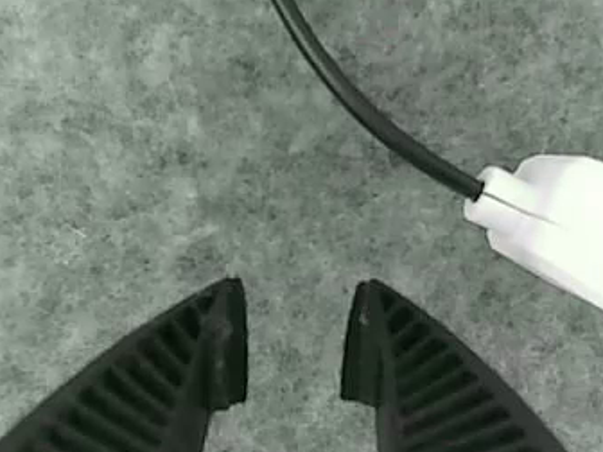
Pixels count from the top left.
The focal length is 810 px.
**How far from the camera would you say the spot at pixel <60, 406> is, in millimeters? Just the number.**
99

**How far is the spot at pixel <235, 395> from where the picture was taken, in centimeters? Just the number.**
12.3

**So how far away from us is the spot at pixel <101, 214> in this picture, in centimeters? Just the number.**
14.8

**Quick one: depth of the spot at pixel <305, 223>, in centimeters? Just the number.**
14.9

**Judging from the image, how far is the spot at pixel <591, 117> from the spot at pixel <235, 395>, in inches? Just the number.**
3.2

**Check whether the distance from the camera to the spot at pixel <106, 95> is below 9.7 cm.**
no

